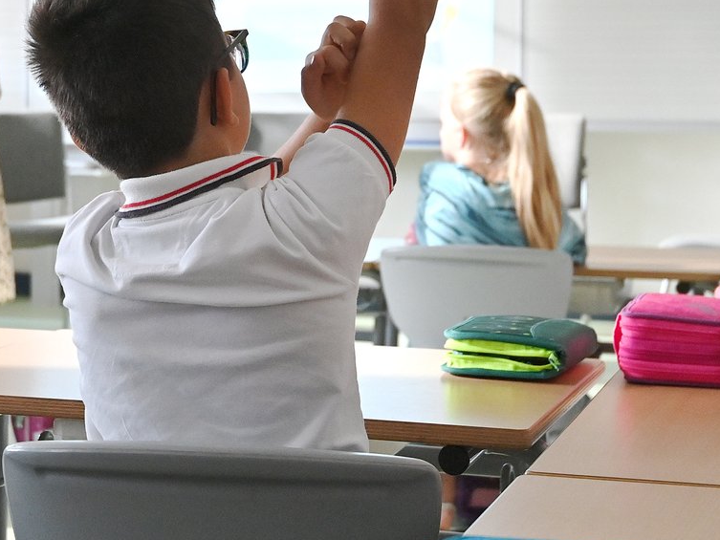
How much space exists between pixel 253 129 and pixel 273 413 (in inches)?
163

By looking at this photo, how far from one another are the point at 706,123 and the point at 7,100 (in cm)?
296

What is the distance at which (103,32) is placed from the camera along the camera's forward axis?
4.41 ft

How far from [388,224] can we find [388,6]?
18.8 feet

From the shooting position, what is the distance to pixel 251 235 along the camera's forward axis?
1.30 meters

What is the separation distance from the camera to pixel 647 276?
351 centimetres

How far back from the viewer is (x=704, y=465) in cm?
147

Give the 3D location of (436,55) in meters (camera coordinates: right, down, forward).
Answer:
(0.31, -0.88, 6.63)

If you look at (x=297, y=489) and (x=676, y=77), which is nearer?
(x=297, y=489)

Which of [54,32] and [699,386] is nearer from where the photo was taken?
[54,32]

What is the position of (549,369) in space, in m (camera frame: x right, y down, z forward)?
(0.23, 0.12, 1.98)

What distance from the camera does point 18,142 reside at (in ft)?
17.8

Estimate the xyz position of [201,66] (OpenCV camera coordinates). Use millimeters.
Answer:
(-135, -174, 1365)

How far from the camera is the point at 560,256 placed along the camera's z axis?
303cm

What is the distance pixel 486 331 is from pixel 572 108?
4.60m

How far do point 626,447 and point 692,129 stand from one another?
505cm

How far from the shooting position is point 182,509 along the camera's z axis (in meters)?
1.14

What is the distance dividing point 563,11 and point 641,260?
3.00 m

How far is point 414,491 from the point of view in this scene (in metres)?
1.11

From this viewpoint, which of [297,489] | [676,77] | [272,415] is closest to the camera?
[297,489]

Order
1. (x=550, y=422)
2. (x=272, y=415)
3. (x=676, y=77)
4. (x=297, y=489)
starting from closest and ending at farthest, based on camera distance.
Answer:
(x=297, y=489) < (x=272, y=415) < (x=550, y=422) < (x=676, y=77)

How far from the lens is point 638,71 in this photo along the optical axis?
6.47m
